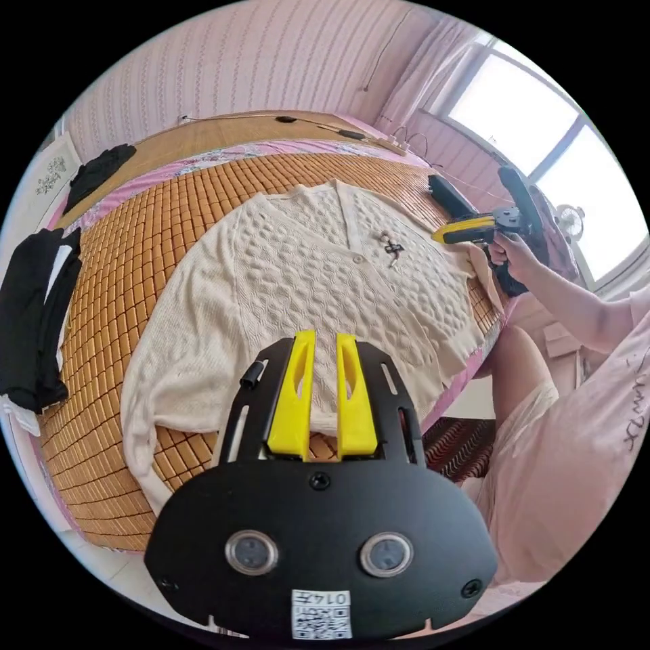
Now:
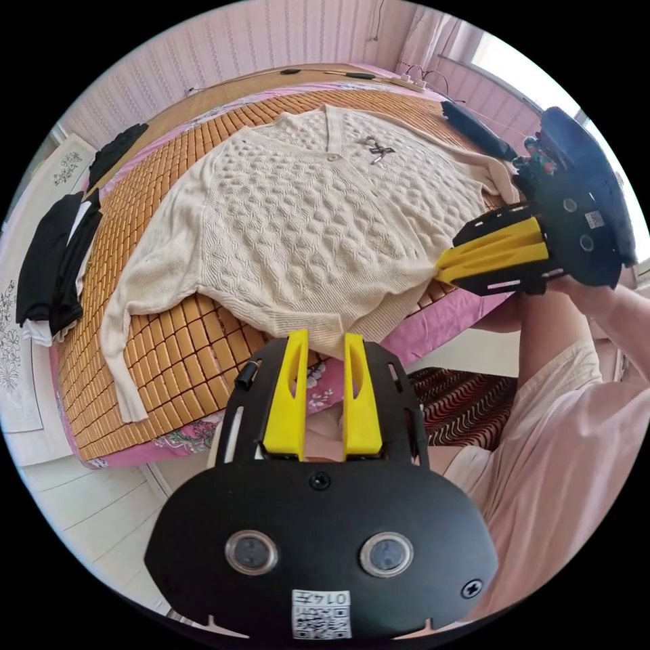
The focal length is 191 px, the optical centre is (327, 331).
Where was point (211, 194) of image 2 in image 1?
[240, 288]
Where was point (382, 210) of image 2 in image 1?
[405, 322]
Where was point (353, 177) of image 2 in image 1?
[378, 286]
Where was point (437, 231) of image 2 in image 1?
[443, 337]
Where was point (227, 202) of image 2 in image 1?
[265, 306]
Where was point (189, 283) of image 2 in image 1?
hidden
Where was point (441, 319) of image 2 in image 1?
[444, 402]
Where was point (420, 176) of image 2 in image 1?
[424, 277]
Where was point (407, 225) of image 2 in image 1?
[423, 334]
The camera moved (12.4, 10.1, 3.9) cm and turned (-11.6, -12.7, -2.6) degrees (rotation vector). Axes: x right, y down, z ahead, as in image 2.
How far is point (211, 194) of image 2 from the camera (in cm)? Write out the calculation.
Match in image 1: (240, 288)
Lens distortion: too large to triangulate
Estimated depth ≈ 23.0 cm
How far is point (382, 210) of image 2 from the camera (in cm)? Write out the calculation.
Match in image 1: (405, 322)
Lens distortion: too large to triangulate
Estimated depth ≈ 22.8 cm
